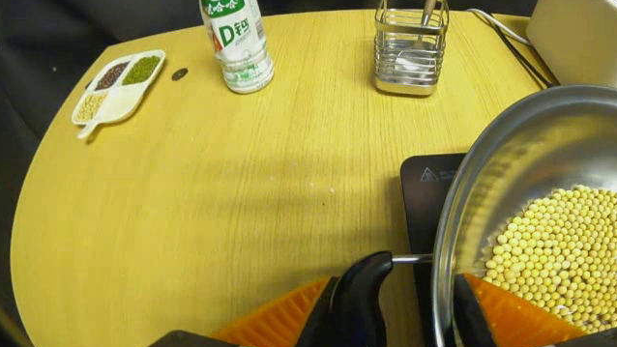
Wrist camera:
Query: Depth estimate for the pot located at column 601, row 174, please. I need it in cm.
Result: 15.8 cm
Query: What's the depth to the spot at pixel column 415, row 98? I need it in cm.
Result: 32.5 cm
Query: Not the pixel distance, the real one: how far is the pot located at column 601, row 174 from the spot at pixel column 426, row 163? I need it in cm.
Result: 14.5 cm
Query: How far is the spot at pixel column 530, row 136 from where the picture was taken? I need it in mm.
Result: 148 mm
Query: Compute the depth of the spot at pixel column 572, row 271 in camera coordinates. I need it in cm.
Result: 13.7 cm
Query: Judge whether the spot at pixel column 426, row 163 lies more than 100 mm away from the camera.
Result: yes
